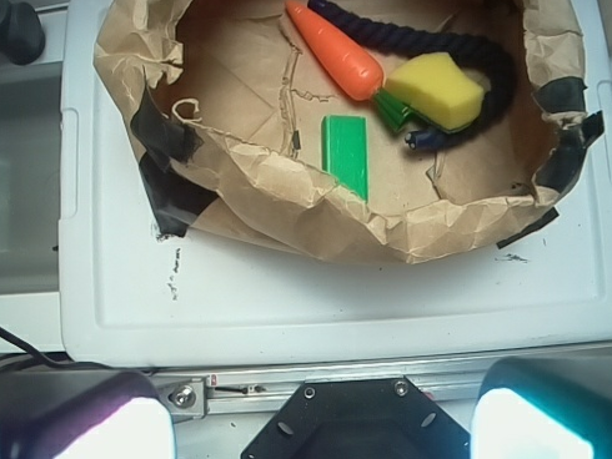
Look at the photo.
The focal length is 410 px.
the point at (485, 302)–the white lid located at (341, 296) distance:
102 millimeters
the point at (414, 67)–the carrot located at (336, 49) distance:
56 millimeters
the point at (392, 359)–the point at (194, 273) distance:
153 millimeters
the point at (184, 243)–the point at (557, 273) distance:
270 millimeters
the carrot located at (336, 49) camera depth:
289 millimeters
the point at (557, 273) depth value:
289 millimeters
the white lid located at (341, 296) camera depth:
287 millimeters
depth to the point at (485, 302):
286 millimeters
